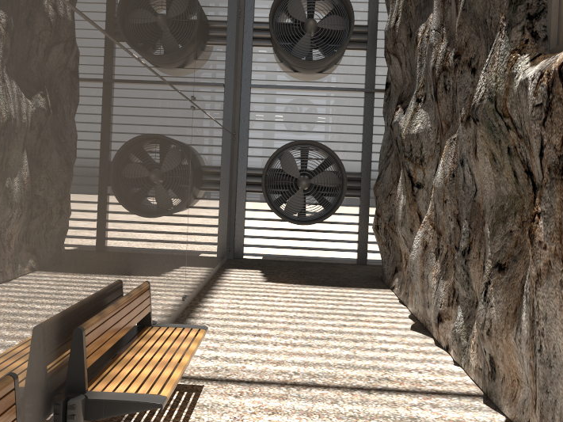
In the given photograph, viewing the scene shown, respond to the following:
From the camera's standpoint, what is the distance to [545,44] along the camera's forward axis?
492cm

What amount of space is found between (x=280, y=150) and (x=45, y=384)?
32.2ft

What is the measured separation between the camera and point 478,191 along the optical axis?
6.54 m

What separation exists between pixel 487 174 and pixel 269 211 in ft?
28.4

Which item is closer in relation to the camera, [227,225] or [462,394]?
[462,394]

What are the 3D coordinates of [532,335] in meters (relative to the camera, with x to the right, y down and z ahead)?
(1.56, 0.77, 4.47)

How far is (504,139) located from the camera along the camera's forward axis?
523 cm

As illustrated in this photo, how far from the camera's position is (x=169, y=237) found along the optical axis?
715 cm

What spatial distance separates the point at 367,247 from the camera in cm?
1457

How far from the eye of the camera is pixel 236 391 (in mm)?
5467

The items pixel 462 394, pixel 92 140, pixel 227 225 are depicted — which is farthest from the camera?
pixel 227 225

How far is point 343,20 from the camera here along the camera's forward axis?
13.6 meters

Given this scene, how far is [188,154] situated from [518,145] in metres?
4.20

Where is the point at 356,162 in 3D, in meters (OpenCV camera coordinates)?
(1.56, -1.01, 14.64)

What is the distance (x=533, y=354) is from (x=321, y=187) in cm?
1022

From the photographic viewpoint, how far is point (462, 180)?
22.7 feet

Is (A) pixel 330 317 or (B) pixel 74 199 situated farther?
(A) pixel 330 317

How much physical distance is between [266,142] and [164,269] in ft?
26.2

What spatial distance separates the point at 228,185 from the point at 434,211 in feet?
20.5

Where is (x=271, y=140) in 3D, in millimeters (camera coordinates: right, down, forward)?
(-217, -1476, 14651)

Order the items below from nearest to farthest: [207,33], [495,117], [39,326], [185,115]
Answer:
[39,326] → [495,117] → [185,115] → [207,33]

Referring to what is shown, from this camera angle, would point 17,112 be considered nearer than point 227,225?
Yes

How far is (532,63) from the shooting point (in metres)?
4.74
